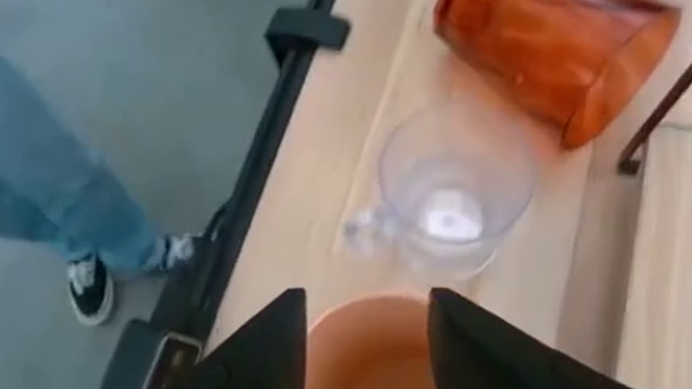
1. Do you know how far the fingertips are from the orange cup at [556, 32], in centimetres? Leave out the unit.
23.0
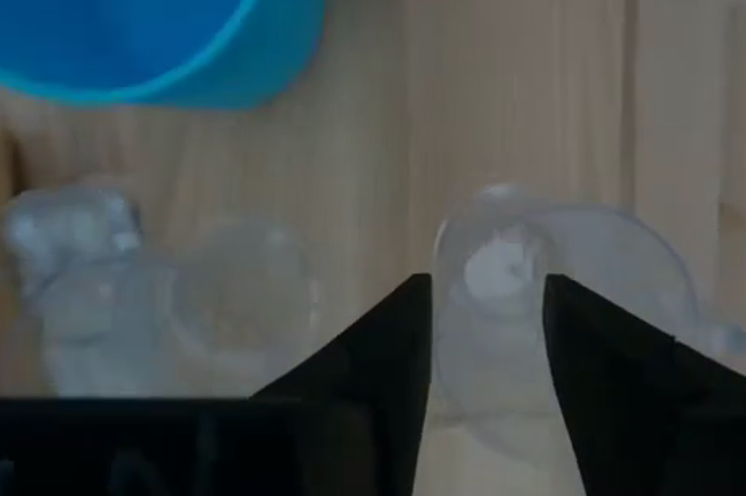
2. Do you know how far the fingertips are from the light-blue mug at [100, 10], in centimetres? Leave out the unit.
16.7
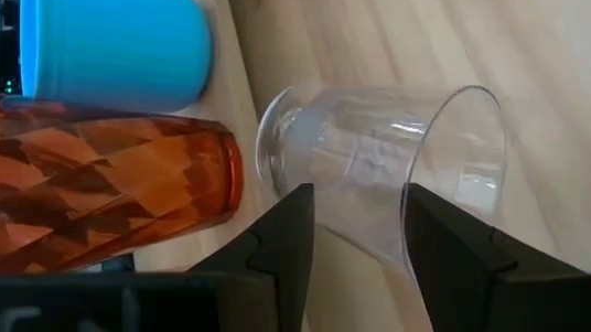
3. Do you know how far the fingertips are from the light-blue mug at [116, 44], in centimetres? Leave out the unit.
16.0
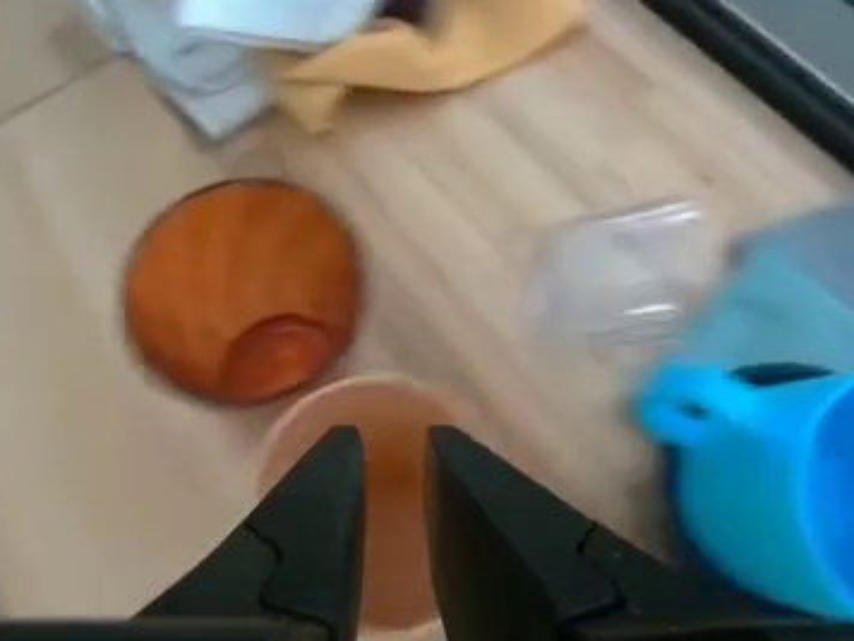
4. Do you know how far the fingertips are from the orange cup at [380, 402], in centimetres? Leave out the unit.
14.8
